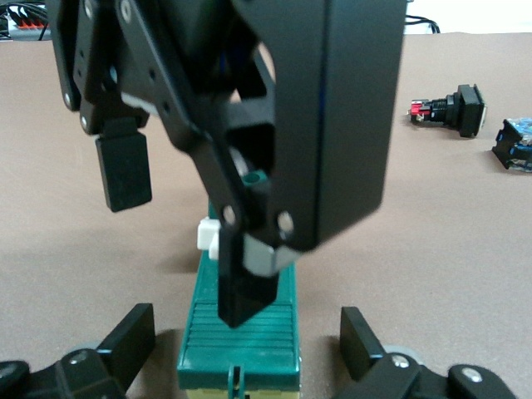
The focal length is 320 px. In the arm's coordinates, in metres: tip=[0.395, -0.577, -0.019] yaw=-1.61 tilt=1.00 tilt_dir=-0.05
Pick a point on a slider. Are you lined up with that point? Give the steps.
Slider: pixel (209, 236)
Spot straight below the gripper: (248, 324)
Offset right in the picture ≈ -0.013 m
Offset up in the picture ≈ 0.001 m
Picture right, in the arm's axes = (cos(yaw), sin(yaw)) = (cos(-1.61), sin(-1.61)) = (-0.039, -0.999)
Picture up, in the arm's axes = (-sin(yaw), cos(yaw)) = (0.999, -0.039)
Move = offset right × picture right + offset up × picture up = -0.013 × (-0.039, -0.999) + 0.001 × (0.999, -0.039) = (0.002, 0.013) m
New position = tip + move = (0.395, -0.577) + (0.002, 0.013) = (0.397, -0.564) m
Distance to move = √(0.002² + 0.013²) = 0.013 m
Lined up (within 0.02 m)? 0.013 < 0.02, so yes
